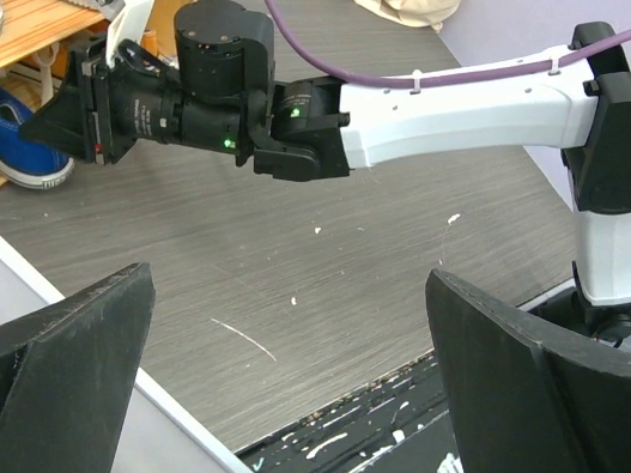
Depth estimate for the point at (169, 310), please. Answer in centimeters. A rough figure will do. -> Its depth is about 47 cm.
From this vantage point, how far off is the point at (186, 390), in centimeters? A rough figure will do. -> Its depth is about 44 cm.
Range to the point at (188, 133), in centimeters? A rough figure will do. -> Depth: 37 cm.
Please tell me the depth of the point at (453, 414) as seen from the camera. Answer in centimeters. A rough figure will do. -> Estimated at 13 cm.
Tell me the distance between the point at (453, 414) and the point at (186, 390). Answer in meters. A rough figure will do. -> Estimated: 0.36 m.
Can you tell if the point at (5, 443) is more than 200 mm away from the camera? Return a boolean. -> False
